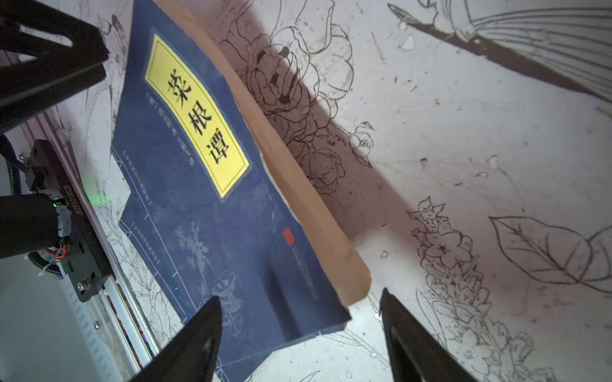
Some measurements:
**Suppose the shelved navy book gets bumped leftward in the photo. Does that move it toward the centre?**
no

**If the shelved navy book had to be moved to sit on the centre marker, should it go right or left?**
right

